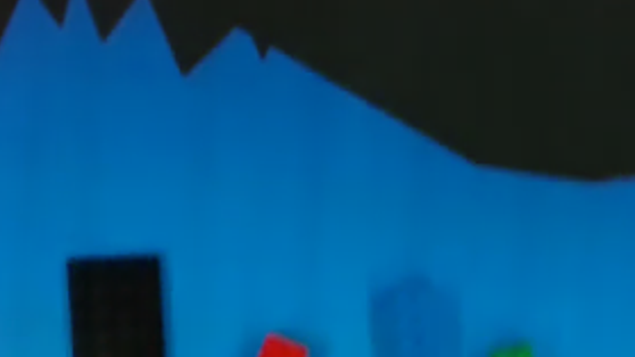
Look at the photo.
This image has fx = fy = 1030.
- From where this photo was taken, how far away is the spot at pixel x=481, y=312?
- around 0.375 metres
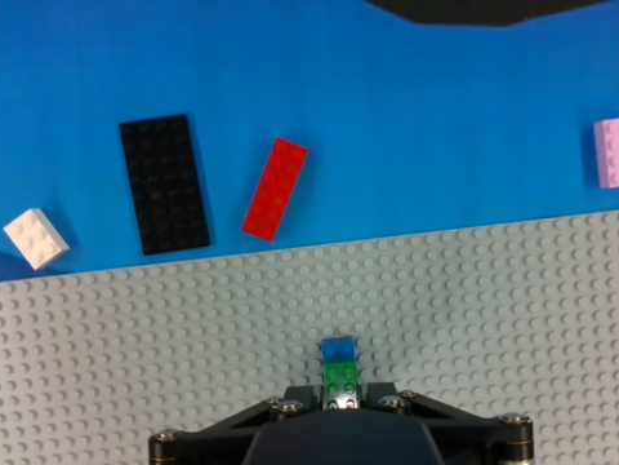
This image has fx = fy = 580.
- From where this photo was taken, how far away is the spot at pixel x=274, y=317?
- around 0.290 metres
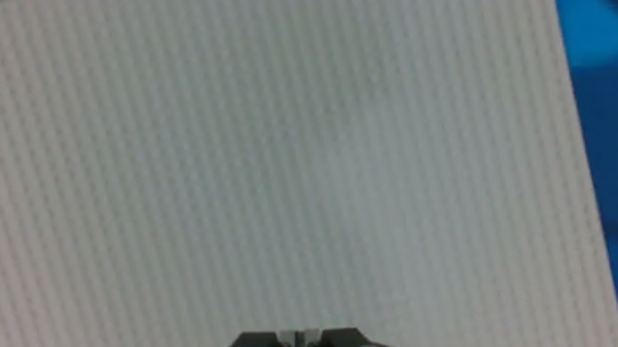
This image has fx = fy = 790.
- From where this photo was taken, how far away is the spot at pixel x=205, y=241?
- around 0.418 metres
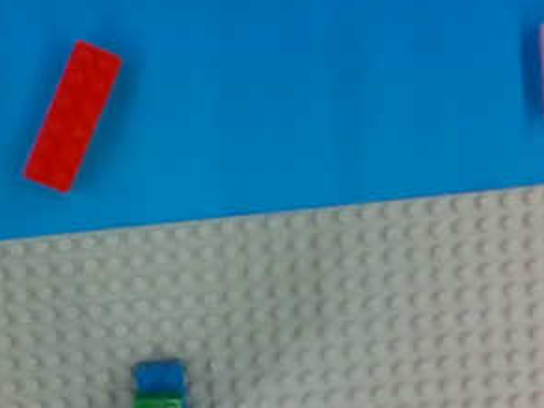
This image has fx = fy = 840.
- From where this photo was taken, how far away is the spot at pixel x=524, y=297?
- around 0.300 metres
